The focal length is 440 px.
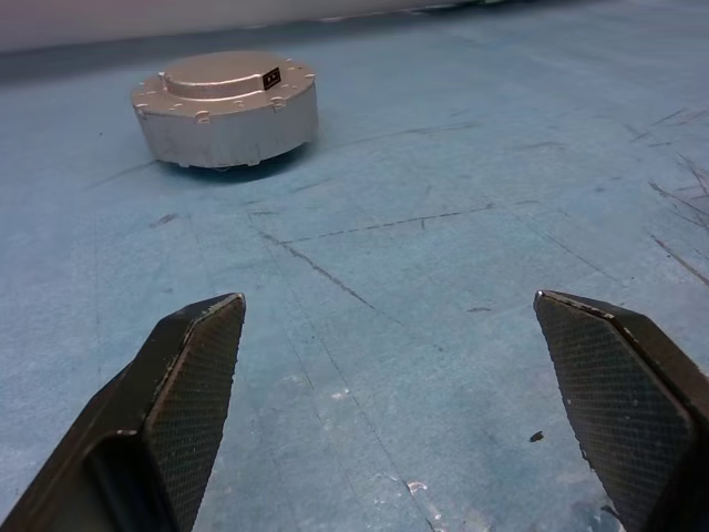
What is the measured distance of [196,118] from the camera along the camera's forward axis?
19.8cm

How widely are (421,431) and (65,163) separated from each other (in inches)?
9.43

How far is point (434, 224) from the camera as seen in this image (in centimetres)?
18.3

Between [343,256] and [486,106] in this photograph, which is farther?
[486,106]

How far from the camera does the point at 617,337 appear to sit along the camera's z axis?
0.073 meters

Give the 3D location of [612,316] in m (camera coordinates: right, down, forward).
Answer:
(0.046, 0.008, 0.076)

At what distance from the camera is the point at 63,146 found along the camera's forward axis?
0.835ft

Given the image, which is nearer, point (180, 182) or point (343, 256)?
point (343, 256)

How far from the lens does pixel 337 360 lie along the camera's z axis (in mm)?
131

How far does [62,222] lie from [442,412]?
0.182 metres

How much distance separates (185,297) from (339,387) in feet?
0.218

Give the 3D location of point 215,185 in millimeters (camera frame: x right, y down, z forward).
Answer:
(-68, -42, 213)

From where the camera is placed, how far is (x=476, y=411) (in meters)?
0.116

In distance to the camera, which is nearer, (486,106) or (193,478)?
(193,478)

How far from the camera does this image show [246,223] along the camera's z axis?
0.616 feet

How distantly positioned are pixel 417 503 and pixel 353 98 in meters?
0.267

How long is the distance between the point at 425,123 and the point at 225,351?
0.214 metres

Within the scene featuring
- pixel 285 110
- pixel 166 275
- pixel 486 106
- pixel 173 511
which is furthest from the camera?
pixel 486 106

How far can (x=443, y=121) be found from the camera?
0.267m

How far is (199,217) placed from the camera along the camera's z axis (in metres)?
0.192

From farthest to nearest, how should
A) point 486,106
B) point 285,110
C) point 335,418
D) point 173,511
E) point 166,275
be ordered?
point 486,106, point 285,110, point 166,275, point 335,418, point 173,511

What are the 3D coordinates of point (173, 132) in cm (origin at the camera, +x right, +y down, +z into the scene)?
(-8.6, -6.6, 20.6)
